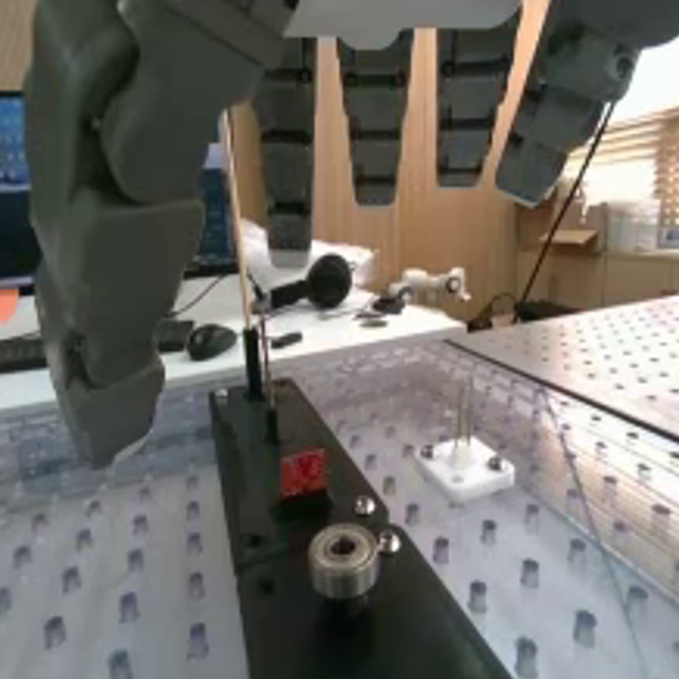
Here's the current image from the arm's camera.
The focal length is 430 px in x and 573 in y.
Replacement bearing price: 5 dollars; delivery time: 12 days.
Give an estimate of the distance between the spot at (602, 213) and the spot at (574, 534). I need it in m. 3.18 meters.
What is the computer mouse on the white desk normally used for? It is used to move a pointer and click on things on a computer screen.
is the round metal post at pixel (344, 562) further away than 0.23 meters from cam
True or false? False.
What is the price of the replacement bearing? 5 dollars
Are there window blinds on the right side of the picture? Yes, there are.
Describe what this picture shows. A dark grey robot hand hangs over a clear, hole-patterned work surface with a black plate holding a metal ring and a small red block, with a cluttered white desk behind.
